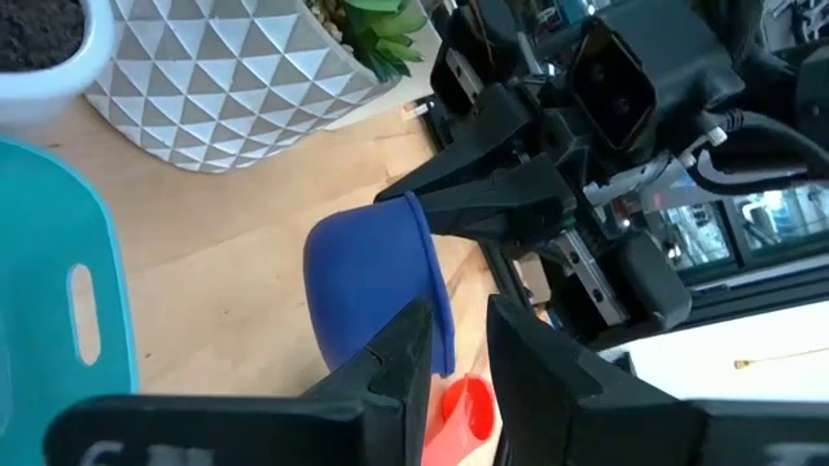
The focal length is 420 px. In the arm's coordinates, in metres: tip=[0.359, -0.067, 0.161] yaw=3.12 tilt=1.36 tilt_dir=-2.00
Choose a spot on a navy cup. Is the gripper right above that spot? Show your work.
Navy cup: at (372, 293)
Going straight down, the gripper lands at: (77, 423)
Gap right in the picture ≈ 0.013 m
Gap up in the picture ≈ 0.027 m
Picture right, in the arm's axes = (cos(yaw), sin(yaw)) = (cos(3.12), sin(3.12)) = (-1.000, 0.022)
Picture up, in the arm's axes = (-sin(yaw), cos(yaw)) = (-0.022, -1.000)
Move = gap right × picture right + gap up × picture up = 0.013 × (-1.000, 0.022) + 0.027 × (-0.022, -1.000) = (-0.014, -0.027) m
Goal = tip + move = (0.359, -0.067) + (-0.014, -0.027) = (0.345, -0.094) m
Length of the move = √((-0.014)² + (-0.027)²) = 0.030 m
Lined up (within 0.02 m)? 0.030 ≥ 0.02, so no
